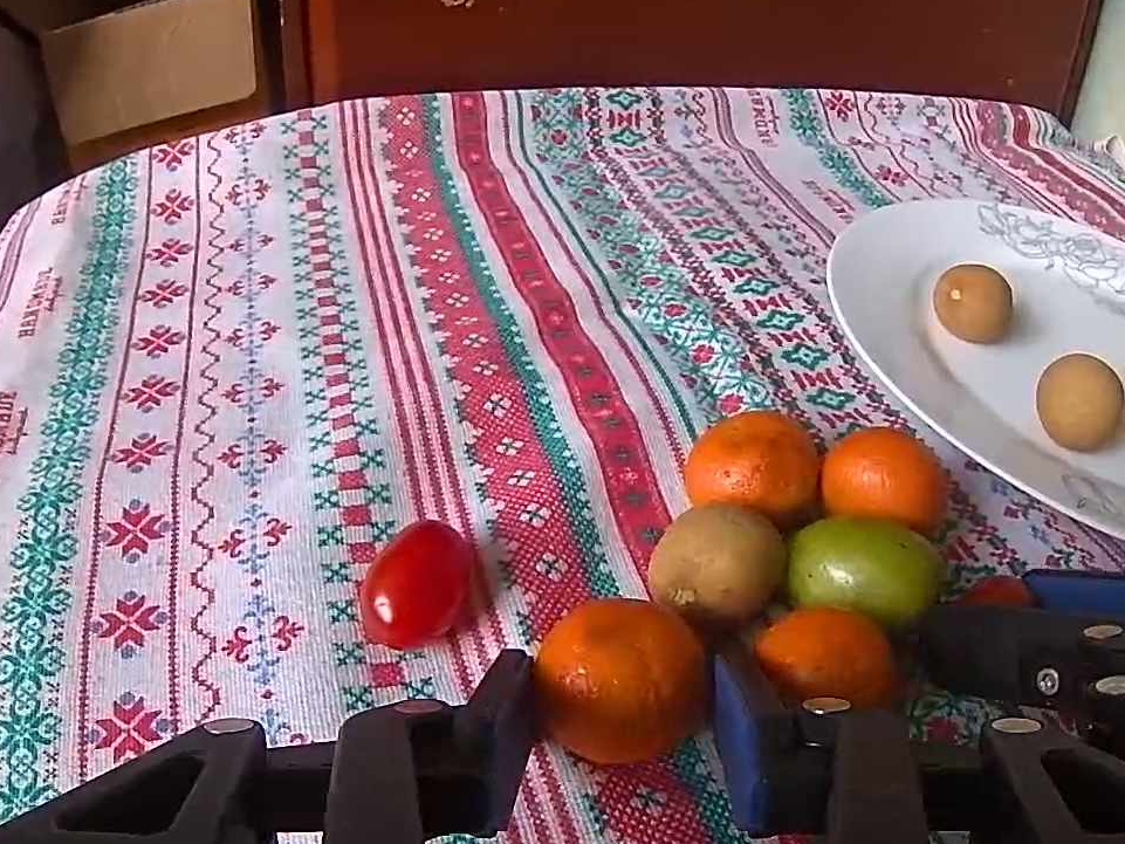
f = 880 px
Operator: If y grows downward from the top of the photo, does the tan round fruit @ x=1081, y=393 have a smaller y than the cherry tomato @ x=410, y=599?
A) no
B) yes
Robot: B)
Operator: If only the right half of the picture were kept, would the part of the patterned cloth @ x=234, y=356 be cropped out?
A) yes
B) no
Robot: A)
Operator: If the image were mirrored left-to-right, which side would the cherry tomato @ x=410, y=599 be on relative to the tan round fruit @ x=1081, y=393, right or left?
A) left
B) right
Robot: B)
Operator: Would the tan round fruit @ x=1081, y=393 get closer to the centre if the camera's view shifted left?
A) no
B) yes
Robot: A)
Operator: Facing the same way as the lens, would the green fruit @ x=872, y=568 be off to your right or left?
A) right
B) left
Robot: A)
